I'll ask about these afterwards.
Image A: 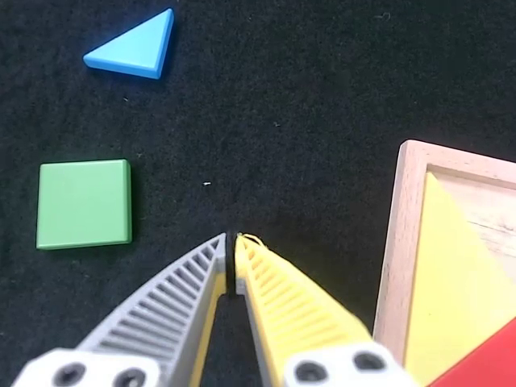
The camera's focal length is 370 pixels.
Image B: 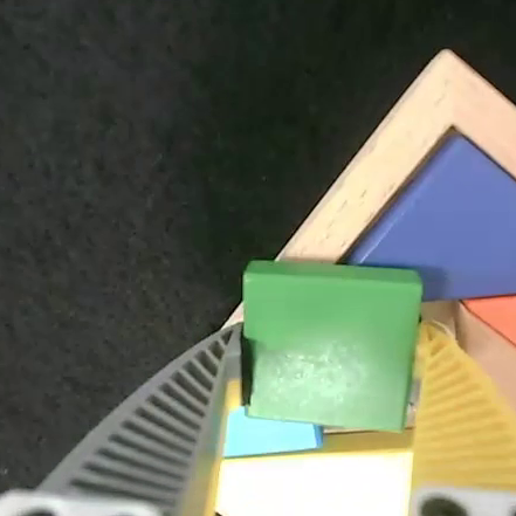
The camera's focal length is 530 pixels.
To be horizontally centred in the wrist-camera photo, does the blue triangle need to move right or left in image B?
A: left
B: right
A
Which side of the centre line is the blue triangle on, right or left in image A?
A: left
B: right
A
